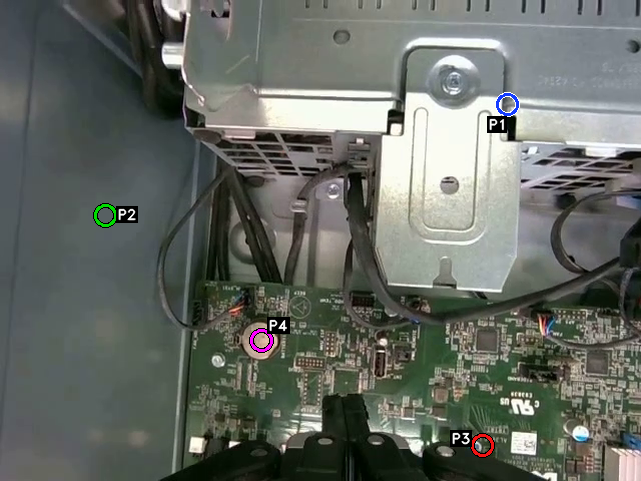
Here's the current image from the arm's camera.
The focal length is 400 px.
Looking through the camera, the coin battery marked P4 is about 22 centimetres away.
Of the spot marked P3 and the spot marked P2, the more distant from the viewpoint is the spot marked P3.
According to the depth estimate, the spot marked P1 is 14 centimetres from the camera.
